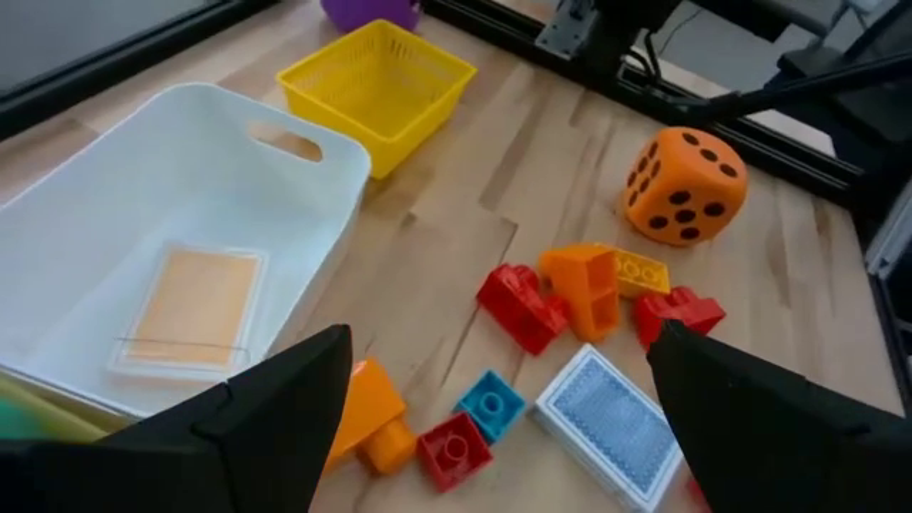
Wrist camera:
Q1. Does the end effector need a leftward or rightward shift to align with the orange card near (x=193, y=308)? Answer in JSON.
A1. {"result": "left"}

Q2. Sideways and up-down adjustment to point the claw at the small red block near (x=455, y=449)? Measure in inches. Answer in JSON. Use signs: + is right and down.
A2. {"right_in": -0.5, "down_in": 5.4}

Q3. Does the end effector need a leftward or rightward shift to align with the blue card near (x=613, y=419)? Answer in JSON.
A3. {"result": "right"}

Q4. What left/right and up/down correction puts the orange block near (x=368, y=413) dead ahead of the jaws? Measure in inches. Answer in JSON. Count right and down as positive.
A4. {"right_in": -2.4, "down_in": 4.3}

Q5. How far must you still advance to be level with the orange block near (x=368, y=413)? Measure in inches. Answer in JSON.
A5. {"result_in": 4.3}

